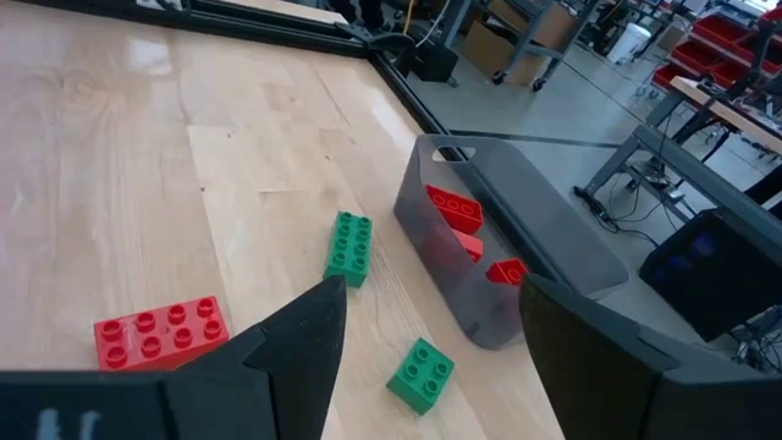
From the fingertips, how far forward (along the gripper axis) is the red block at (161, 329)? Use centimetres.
9.3 cm ahead.
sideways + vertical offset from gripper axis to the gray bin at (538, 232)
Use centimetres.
Shift 13.7 cm right and 9.7 cm down.
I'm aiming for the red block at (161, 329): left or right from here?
That's left.
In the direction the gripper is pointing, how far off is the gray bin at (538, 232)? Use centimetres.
28.2 cm ahead.
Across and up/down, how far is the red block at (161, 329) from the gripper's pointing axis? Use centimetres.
Move 14.3 cm left and 8.1 cm down.
